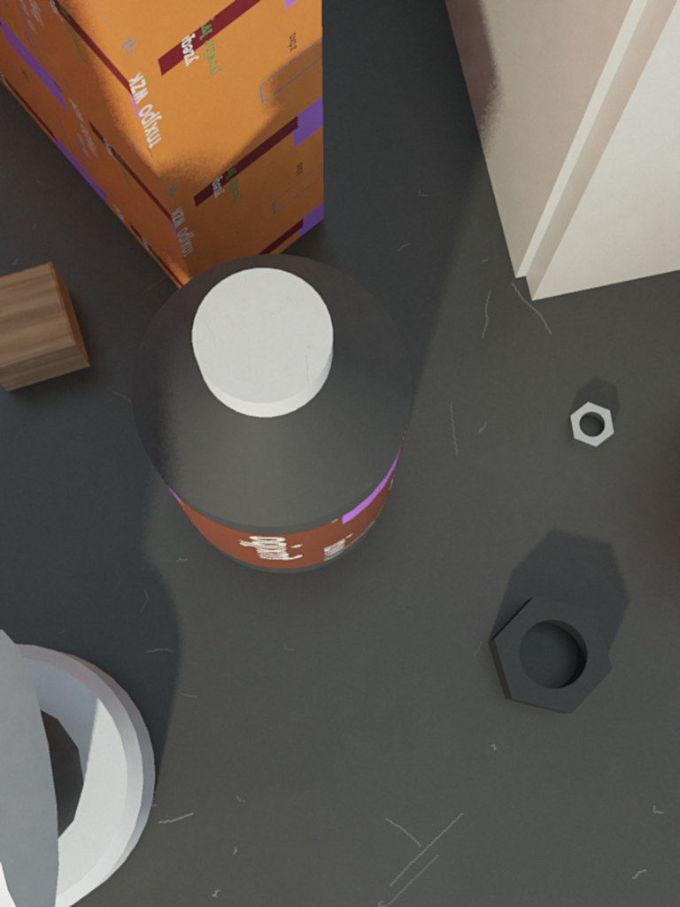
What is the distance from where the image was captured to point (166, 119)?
1.020ft

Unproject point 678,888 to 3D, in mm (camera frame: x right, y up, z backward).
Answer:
(104, -134, -415)

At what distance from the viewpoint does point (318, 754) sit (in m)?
0.422

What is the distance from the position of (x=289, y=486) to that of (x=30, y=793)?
0.300 feet

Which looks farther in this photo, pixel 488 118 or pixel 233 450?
pixel 488 118

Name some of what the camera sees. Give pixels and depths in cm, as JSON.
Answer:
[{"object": "nut", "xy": [584, 644], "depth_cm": 41.3}]

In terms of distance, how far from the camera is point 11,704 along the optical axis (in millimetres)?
272

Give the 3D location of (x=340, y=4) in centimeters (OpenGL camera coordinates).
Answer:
(0.0, 15.7, -47.1)

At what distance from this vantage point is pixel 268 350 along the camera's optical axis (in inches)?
11.34

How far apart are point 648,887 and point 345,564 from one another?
136 mm

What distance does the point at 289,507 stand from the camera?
324 millimetres

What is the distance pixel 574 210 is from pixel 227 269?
103mm

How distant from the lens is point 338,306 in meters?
0.321

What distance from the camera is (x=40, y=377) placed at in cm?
43.9

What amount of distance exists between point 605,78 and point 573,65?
0.021 m

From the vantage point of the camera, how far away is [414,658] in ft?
1.402

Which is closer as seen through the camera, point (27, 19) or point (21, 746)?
point (21, 746)

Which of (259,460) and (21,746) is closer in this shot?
(21,746)
